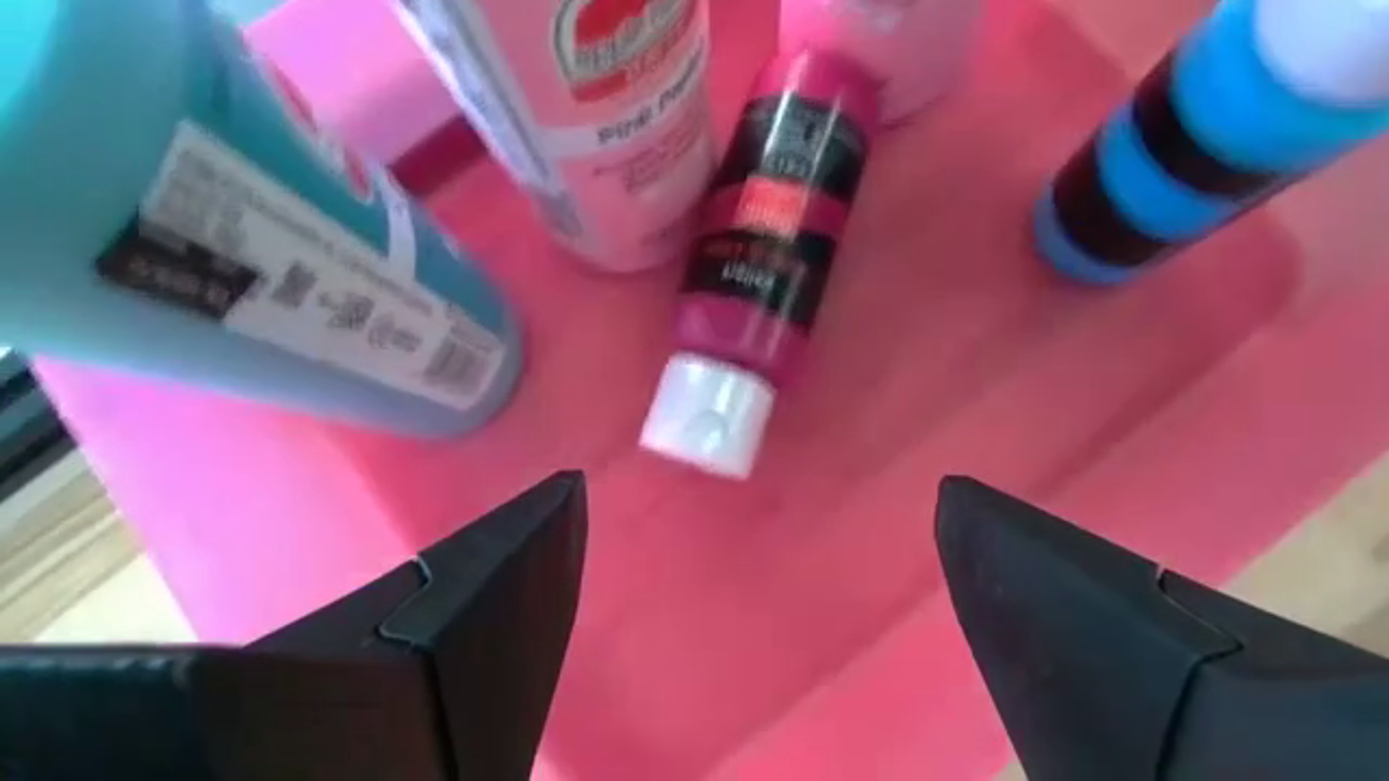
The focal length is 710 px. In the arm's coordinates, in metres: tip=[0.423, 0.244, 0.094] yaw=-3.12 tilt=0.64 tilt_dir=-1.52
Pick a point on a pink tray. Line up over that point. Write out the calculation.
Pink tray: at (1168, 402)
Where the gripper would land: (747, 553)
Error right in the image ≈ 0.107 m
Error up in the image ≈ 0.036 m
Image right, in the arm's axes = (cos(yaw), sin(yaw)) = (cos(-3.12), sin(-3.12)) = (-1.000, -0.022)
Image up, in the arm's axes = (-sin(yaw), cos(yaw)) = (0.022, -1.000)
Move = error right · image right + error up · image up = 0.107 · (-1.000, -0.022) + 0.036 · (0.022, -1.000) = (-0.106, -0.038) m
New position = tip + move = (0.423, 0.244) + (-0.106, -0.038) = (0.317, 0.206) m
Distance to move = √((-0.106)² + (-0.038)²) = 0.113 m
Already lined up (within 0.02 m)? 0.113 ≥ 0.02, so no
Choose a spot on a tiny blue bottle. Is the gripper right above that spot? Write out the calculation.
Tiny blue bottle: at (228, 263)
Where the gripper would land: (747, 553)
Error right in the image ≈ -0.063 m
Error up in the image ≈ 0.025 m
Image right, in the arm's axes = (cos(yaw), sin(yaw)) = (cos(-3.12), sin(-3.12)) = (-1.000, -0.022)
Image up, in the arm's axes = (-sin(yaw), cos(yaw)) = (0.022, -1.000)
Move = error right · image right + error up · image up = -0.063 · (-1.000, -0.022) + 0.025 · (0.022, -1.000) = (0.064, -0.024) m
New position = tip + move = (0.423, 0.244) + (0.064, -0.024) = (0.487, 0.220) m
Distance to move = √(0.064² + (-0.024)²) = 0.068 m
Lined up (within 0.02 m)? 0.068 ≥ 0.02, so no
